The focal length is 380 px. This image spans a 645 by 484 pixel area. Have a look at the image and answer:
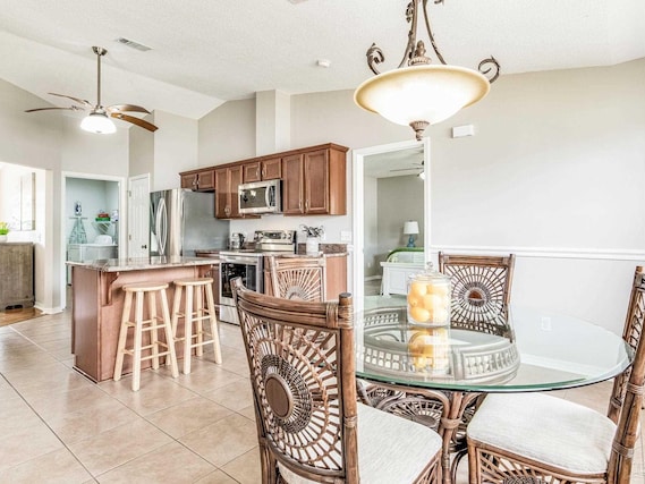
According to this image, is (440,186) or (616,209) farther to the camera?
(440,186)

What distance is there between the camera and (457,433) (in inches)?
68.6

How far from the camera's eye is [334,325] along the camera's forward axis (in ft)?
2.92

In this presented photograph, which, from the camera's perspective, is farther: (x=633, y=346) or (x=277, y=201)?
(x=277, y=201)

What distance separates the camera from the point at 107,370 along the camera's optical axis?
297 cm

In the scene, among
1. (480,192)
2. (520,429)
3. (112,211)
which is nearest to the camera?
(520,429)

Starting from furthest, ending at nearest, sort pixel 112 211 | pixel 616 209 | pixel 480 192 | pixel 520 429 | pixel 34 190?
pixel 112 211 > pixel 34 190 > pixel 480 192 > pixel 616 209 > pixel 520 429

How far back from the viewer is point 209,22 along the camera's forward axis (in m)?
3.18

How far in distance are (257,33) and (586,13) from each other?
2.47 m

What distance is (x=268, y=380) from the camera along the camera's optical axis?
1098 millimetres

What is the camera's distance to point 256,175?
199 inches

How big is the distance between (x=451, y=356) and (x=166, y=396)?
2146 millimetres

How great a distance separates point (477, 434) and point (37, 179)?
684 cm

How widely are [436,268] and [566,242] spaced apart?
1183 mm

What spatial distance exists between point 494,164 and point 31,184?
674 centimetres

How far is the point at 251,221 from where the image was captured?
5.55 metres

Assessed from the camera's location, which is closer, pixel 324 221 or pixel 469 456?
pixel 469 456

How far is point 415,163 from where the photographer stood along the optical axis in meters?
7.24

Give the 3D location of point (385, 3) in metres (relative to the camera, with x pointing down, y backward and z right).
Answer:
(-1.67, -2.63, 0.45)

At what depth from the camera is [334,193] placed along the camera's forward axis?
437 centimetres

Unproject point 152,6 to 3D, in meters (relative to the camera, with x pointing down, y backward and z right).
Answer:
(-1.89, -3.02, -1.36)

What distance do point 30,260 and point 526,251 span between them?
6.80m

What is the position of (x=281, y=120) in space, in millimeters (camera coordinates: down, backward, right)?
(-1596, -4948, -535)
